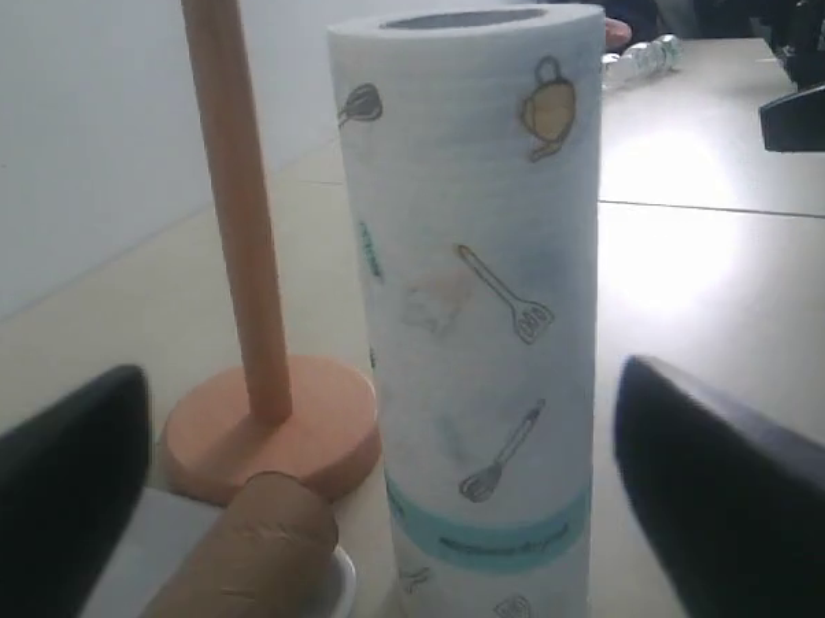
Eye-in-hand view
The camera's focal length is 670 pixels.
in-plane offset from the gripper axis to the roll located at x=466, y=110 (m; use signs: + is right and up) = (0.020, 0.047)
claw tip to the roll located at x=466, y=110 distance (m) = 0.091
